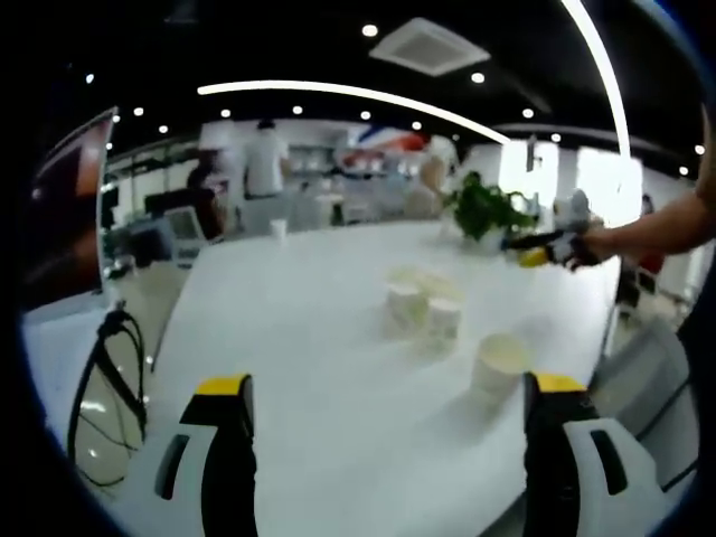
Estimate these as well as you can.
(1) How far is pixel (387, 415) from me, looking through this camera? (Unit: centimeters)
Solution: 25.2 centimeters.
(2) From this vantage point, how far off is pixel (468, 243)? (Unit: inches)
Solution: 42.2 inches.
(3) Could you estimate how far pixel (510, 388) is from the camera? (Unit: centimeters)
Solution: 21.0 centimeters.
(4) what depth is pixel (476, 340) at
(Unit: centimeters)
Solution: 39.5 centimeters.
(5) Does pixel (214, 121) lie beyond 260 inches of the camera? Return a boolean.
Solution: False
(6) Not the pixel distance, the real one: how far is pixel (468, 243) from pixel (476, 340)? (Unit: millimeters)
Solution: 765 millimeters.
